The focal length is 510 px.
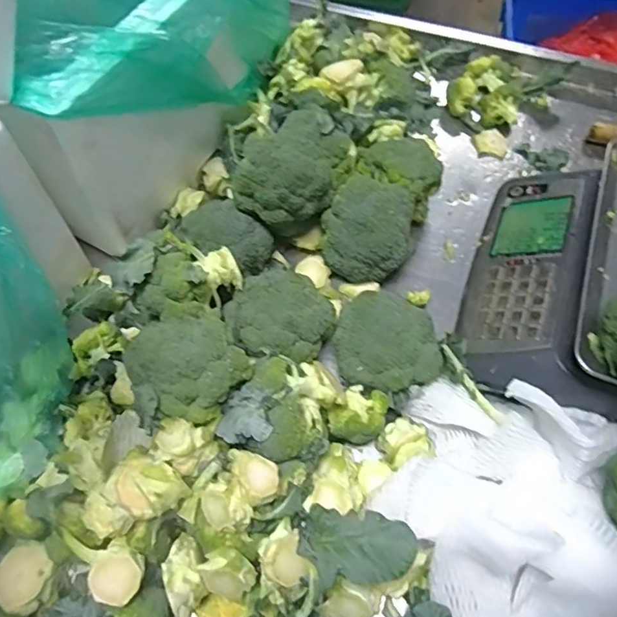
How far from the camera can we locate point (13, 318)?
1.652 ft

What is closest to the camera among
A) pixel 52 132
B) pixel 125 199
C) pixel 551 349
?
pixel 52 132

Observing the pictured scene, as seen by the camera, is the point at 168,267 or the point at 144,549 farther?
the point at 168,267

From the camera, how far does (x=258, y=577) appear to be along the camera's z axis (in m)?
0.45

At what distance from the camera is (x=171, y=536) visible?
0.49 meters

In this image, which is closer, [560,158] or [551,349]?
[551,349]

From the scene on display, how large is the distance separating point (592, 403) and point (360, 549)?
1.047 ft

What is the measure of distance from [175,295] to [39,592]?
1.040 feet

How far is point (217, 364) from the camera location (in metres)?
0.48

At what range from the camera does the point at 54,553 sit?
462mm

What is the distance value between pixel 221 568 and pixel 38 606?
206mm

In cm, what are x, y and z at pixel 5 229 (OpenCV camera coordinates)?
(-27.6, -7.1, 45.5)

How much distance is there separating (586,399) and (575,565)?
17.5cm

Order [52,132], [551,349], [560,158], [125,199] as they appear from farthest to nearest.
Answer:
1. [560,158]
2. [125,199]
3. [551,349]
4. [52,132]

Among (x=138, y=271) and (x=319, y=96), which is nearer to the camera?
(x=138, y=271)

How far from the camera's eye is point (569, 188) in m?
0.67

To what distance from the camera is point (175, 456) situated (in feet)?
1.53

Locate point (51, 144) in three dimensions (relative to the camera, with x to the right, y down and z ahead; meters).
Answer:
(-0.254, -0.161, 0.499)

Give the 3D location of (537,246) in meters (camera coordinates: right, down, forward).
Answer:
(0.279, -0.075, 0.646)

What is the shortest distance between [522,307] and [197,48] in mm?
466

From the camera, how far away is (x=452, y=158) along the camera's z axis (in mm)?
790

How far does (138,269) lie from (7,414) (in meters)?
0.22

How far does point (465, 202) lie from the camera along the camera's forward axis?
751mm
